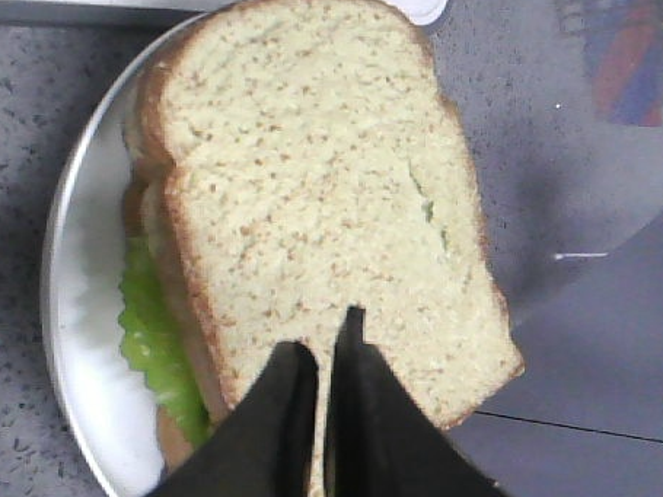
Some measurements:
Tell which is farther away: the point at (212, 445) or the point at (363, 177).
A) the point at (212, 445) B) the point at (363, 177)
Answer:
B
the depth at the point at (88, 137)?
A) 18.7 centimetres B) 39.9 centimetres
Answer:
A
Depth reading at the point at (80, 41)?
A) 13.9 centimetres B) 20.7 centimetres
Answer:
B
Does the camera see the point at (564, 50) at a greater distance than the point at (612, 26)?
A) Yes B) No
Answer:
B
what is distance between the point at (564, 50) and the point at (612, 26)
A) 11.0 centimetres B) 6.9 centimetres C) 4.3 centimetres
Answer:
A
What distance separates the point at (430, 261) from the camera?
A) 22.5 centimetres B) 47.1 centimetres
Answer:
A
